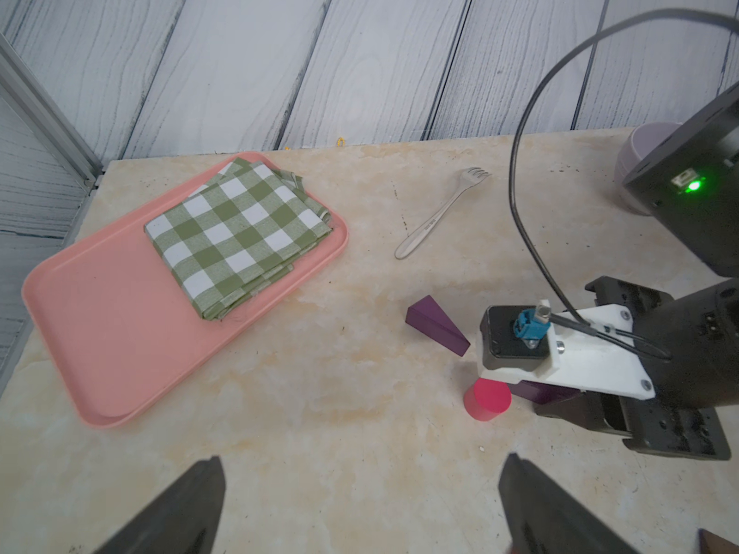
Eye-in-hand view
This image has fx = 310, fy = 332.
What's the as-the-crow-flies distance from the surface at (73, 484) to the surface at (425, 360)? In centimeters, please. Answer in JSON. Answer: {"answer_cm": 30.8}
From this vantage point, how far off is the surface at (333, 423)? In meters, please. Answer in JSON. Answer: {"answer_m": 0.261}
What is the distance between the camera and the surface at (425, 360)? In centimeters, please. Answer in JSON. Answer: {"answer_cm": 29.5}
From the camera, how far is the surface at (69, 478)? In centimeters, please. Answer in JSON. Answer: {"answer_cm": 22.8}
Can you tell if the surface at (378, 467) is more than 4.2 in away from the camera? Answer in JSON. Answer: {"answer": true}
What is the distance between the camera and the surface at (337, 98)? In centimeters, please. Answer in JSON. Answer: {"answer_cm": 43.9}
